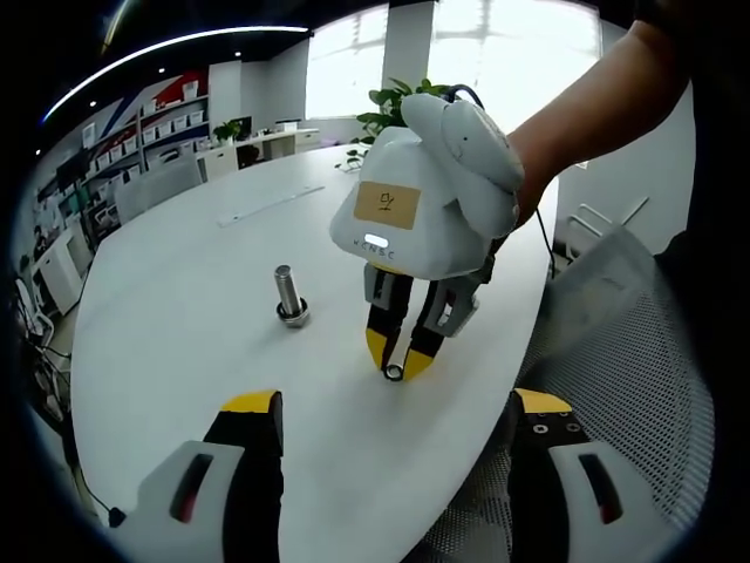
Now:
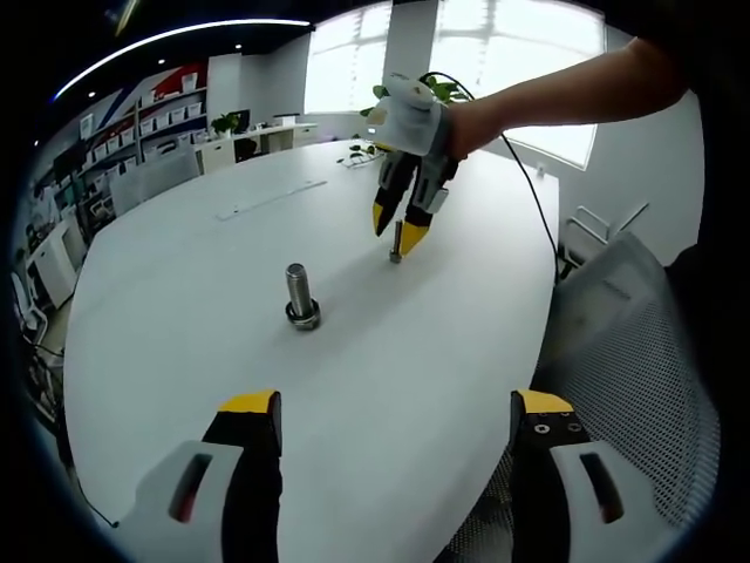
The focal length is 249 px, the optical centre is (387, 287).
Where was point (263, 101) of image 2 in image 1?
[264, 107]
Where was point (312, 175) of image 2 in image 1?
[310, 180]
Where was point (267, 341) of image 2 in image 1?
[260, 339]
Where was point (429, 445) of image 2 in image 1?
[409, 438]
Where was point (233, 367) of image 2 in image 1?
[228, 363]
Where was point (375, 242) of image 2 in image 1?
hidden
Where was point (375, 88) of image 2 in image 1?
[371, 92]
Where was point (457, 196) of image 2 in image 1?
hidden
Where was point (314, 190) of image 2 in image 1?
[312, 195]
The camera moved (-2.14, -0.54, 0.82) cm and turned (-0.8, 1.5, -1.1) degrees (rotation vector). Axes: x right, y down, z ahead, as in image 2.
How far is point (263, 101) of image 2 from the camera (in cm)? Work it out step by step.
Match in image 1: (264, 107)
Lens distortion: too large to triangulate
Depth by eye: about 339.0 cm
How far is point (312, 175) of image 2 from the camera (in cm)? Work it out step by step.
Match in image 1: (310, 180)
Lens distortion: too large to triangulate
Depth by eye: about 64.7 cm
